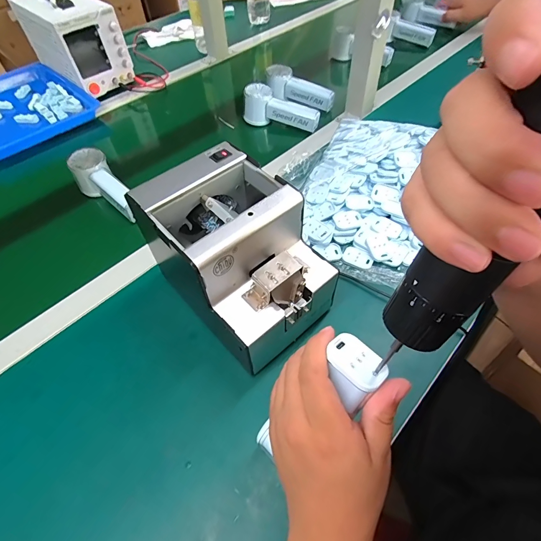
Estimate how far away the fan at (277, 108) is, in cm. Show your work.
Endpoints: (244, 104), (320, 113)
Physical size ≈ 14.5 cm
Apparent size = √((320 − 244)² + (113 − 104)²) = 77 px
Focal length ≈ 330 px
Depth = focal length × physical size / apparent size = 330 × 14.5 / 77 = 62.1 cm
